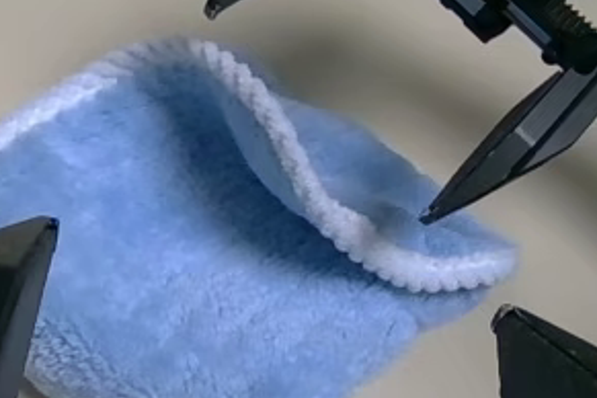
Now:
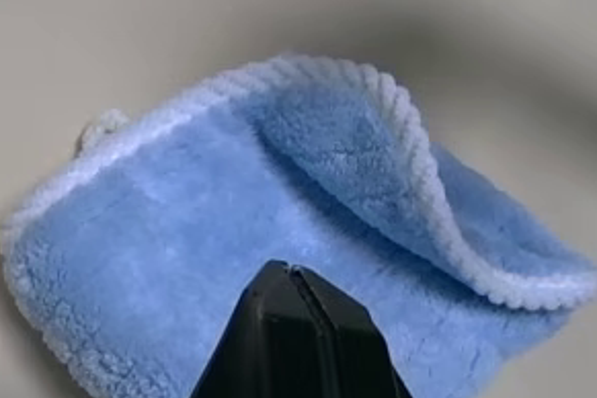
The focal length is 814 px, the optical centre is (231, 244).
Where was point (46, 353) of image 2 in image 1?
out of view
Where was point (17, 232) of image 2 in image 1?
out of view
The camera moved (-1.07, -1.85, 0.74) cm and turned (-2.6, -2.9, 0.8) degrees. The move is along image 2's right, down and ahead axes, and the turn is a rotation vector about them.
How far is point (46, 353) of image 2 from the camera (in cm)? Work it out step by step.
Same point in image 1: out of view, so can't triangulate
Estimated depth ≈ 22.8 cm
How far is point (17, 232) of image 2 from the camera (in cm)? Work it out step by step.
Same point in image 1: out of view, so can't triangulate
Estimated depth ≈ 22.9 cm
